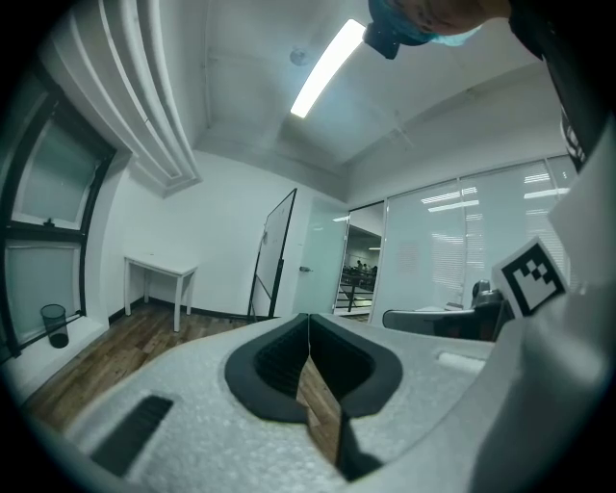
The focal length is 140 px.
Give the 3D distance separating the spot at pixel (260, 293) and the spot at pixel (230, 123). Give it in m. Answer: 3.26
Need depth of the spot at pixel (214, 321) from the camera. Give it in m. Answer: 1.85
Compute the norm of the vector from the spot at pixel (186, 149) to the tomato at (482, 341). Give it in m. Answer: tomato not found
Say the depth of the whiteboard. Give it in m. Answer: 1.12
